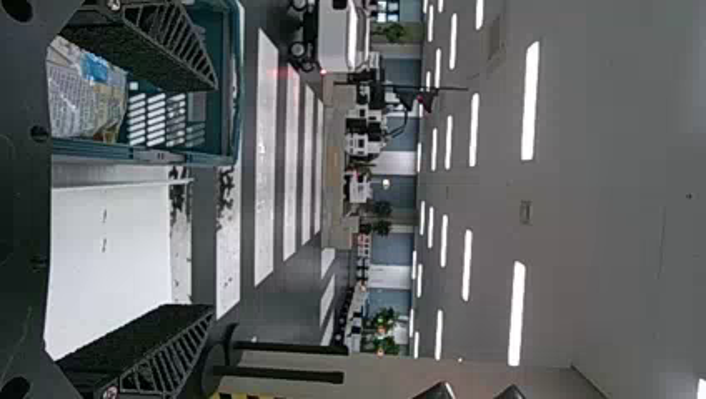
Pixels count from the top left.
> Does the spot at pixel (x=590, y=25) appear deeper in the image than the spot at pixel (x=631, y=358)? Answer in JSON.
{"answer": true}
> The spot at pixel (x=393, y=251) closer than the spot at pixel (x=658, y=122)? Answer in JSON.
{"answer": false}
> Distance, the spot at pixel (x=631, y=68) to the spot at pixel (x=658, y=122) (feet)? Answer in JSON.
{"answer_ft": 1.6}
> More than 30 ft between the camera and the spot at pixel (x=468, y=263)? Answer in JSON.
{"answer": false}
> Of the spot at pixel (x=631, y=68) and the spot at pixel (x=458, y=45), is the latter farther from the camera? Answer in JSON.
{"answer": true}
